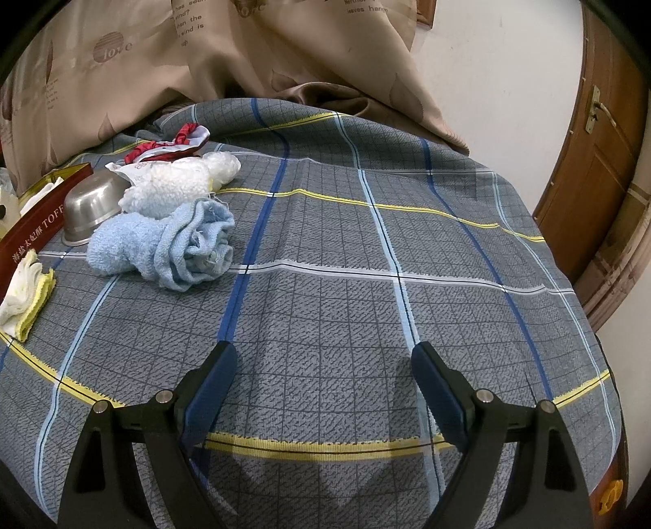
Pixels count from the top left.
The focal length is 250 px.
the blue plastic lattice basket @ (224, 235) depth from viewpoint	no blue plastic lattice basket in view
table in view	yep
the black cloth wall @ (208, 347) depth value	not in view
more remote of point (210, 453) and point (338, 199)	point (338, 199)
